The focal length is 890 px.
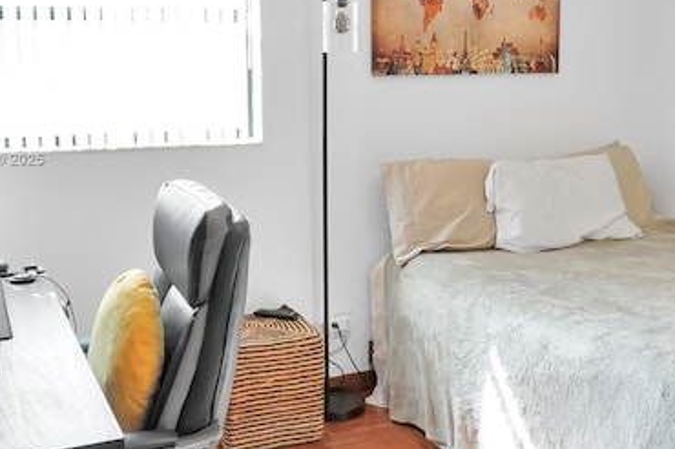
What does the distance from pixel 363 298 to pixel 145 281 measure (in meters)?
1.77

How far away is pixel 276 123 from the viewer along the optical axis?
3556mm

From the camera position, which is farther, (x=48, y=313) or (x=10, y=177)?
(x=10, y=177)

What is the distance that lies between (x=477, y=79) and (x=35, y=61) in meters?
1.79

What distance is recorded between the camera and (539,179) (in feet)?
12.0

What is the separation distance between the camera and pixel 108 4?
3327 millimetres

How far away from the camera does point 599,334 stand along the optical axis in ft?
8.36

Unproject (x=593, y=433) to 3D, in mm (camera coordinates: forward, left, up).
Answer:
(2459, -703, -572)

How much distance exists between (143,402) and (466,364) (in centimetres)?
139

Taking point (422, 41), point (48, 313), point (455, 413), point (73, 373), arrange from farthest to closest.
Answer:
point (422, 41) → point (455, 413) → point (48, 313) → point (73, 373)

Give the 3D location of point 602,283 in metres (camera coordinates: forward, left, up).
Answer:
(3.03, -0.91, -0.20)

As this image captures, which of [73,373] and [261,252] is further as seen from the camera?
[261,252]

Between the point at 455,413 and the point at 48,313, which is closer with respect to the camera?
the point at 48,313

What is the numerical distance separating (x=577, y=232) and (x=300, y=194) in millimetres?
1144

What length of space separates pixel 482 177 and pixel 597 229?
0.53m

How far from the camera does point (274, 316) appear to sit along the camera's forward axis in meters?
3.55

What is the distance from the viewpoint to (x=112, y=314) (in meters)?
2.07

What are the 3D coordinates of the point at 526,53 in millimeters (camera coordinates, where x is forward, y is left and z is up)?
(3901, -841, 758)

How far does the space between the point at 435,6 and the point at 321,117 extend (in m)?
0.69

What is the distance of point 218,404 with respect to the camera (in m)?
1.99

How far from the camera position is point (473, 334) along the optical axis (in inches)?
120

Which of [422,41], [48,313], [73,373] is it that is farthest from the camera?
[422,41]

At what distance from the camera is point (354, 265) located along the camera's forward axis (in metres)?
3.75
